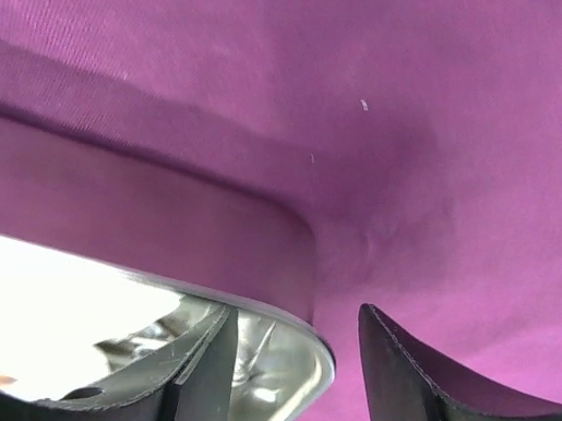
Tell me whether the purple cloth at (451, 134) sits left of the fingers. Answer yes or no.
No

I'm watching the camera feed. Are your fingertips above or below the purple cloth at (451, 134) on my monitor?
Below

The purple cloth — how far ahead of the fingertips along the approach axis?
1.7 centimetres

